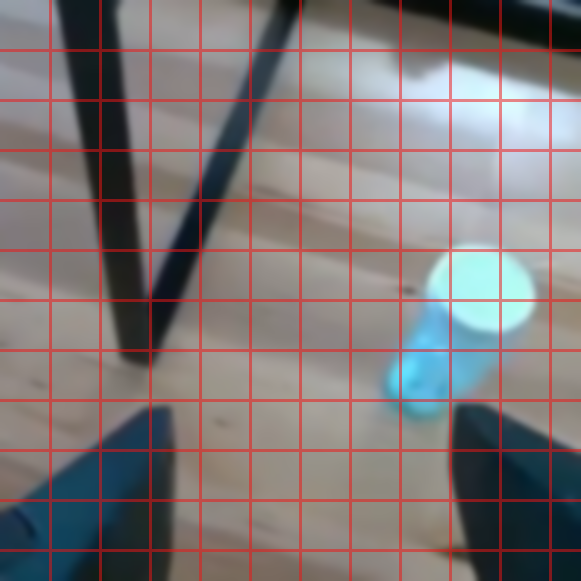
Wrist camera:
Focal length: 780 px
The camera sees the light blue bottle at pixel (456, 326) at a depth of 0.198 metres.
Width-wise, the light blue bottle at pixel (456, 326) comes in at 0.025 metres.
